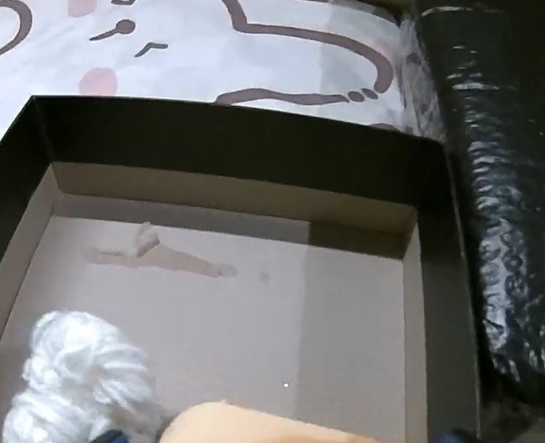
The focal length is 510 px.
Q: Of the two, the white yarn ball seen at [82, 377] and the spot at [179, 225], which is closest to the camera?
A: The white yarn ball seen at [82, 377].
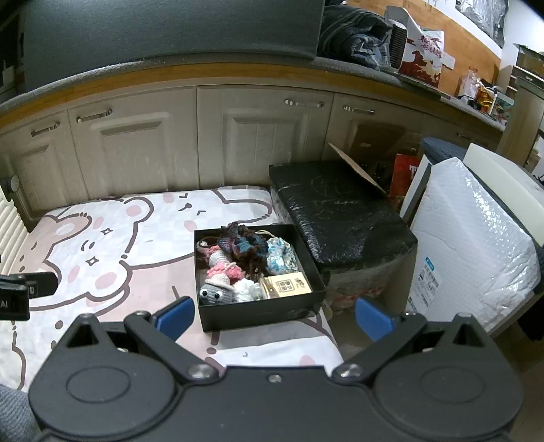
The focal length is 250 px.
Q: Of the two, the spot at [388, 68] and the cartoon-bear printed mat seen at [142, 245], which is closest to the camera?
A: The cartoon-bear printed mat seen at [142, 245].
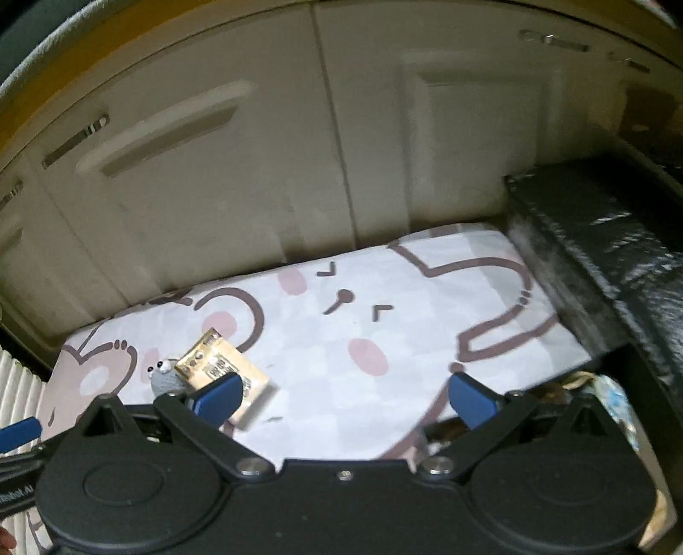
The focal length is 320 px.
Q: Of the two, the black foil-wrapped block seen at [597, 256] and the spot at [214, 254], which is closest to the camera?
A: The black foil-wrapped block seen at [597, 256].
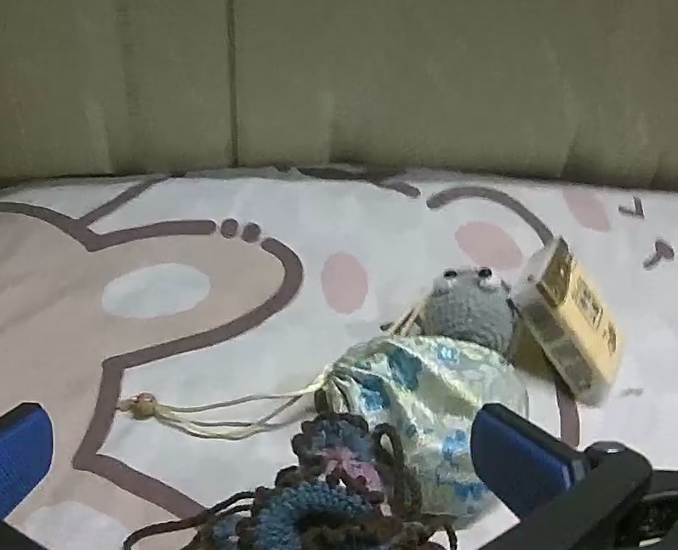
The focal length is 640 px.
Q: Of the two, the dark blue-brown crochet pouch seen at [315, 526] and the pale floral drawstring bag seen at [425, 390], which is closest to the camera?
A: The dark blue-brown crochet pouch.
